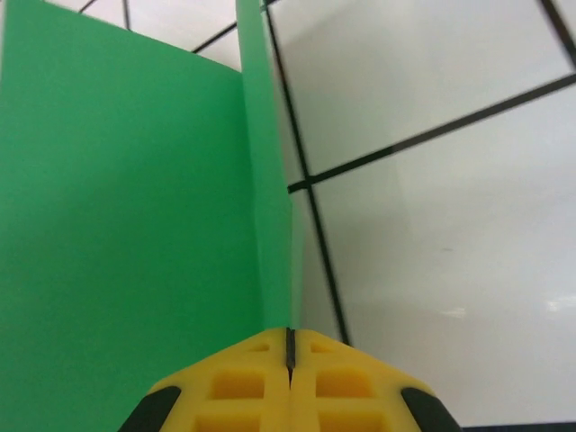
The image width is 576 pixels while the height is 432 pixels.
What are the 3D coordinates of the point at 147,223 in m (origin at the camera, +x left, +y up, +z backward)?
(0.048, -0.002, -0.123)

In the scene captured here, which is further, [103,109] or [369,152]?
[369,152]

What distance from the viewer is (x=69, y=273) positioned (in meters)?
0.10

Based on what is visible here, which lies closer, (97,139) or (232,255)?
(97,139)

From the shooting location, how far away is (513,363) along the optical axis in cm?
11.1

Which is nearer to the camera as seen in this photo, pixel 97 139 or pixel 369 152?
pixel 97 139

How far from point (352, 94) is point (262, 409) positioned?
131mm

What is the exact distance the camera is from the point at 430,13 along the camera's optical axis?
141 millimetres

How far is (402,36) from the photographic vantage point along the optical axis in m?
0.14

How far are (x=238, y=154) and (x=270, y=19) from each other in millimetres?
78

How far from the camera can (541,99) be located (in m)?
0.12

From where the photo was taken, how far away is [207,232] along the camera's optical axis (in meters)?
0.14

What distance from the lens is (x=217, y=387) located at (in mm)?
69

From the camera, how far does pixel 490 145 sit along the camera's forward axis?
0.12 meters

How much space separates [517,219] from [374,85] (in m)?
0.07

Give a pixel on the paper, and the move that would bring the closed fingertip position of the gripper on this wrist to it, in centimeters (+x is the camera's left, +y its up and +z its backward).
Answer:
(127, 226), offset (5.5, 3.1, -2.5)

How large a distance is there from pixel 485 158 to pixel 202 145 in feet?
0.35

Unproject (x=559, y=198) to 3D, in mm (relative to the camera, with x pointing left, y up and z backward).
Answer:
(-86, 6, -112)
